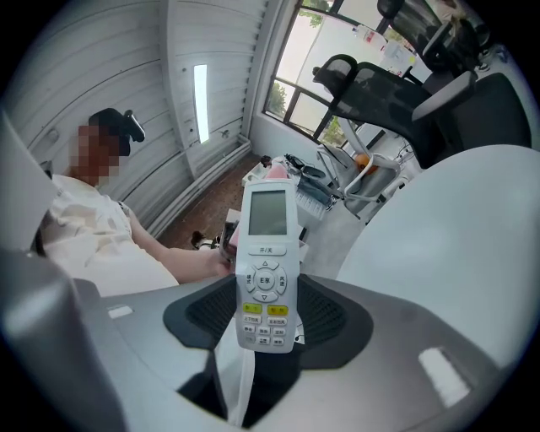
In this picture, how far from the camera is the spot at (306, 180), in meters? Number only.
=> 2.319
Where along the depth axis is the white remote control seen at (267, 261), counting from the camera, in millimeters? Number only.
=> 94
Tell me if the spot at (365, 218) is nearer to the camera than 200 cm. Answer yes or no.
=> yes
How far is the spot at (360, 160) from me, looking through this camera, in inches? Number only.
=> 29.1
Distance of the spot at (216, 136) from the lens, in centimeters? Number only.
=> 226.1
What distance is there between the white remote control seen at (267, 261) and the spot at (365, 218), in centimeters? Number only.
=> 150.3
